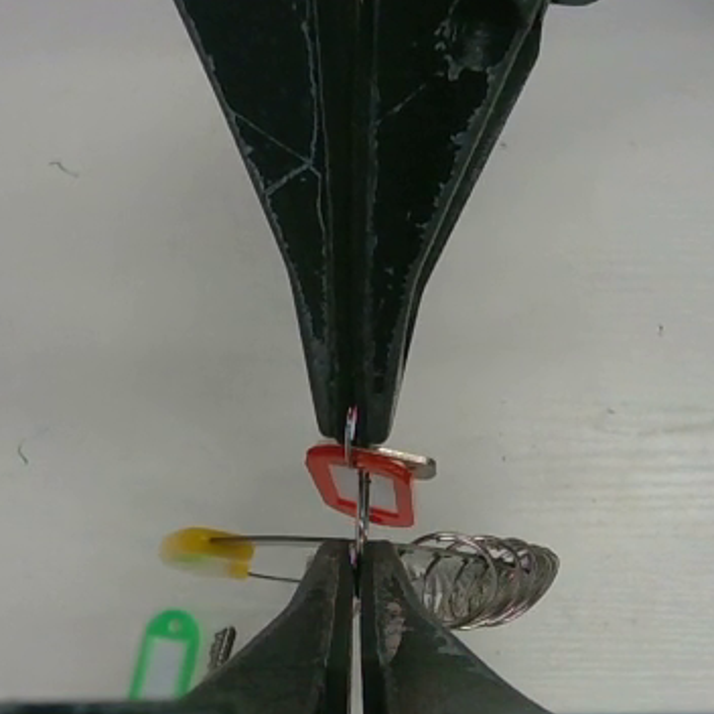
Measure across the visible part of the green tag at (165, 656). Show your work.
Physical size ≈ 2.3 cm
Edge pixels: (138, 651), (195, 662)
Apparent size = √((195 − 138)² + (662 − 651)²) = 58 px
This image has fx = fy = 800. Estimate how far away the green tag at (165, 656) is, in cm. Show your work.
Distance = focal length × physical size ÷ apparent size = 800 × 2.3 ÷ 58 = 31.7 cm
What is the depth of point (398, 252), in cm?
10.9
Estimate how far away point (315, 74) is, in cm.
9.1
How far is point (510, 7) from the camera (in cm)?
8.2
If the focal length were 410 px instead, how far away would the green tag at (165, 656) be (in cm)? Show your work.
Distance = focal length × physical size ÷ apparent size = 410 × 2.3 ÷ 58 = 16.3 cm
